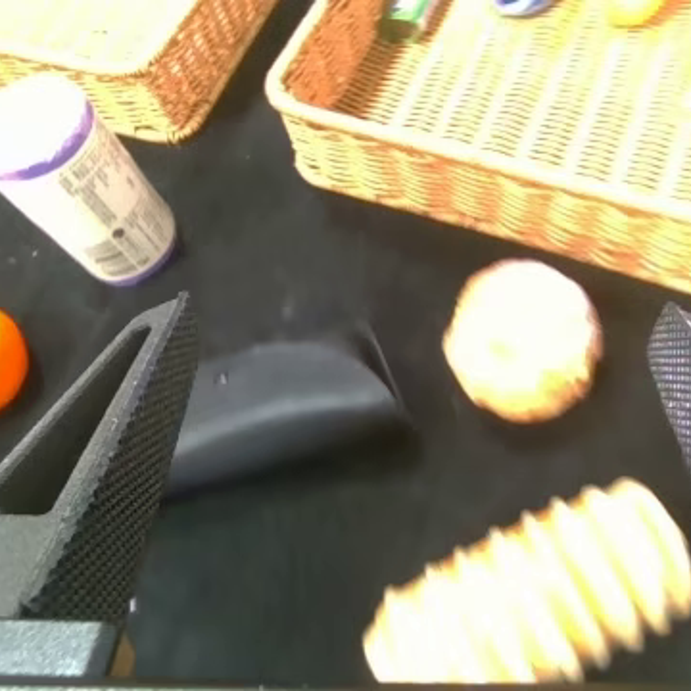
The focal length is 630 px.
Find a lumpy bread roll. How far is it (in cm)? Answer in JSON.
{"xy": [524, 338], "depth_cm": 28.9}
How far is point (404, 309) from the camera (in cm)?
36.4
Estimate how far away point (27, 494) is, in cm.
8.2
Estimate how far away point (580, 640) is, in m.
0.25
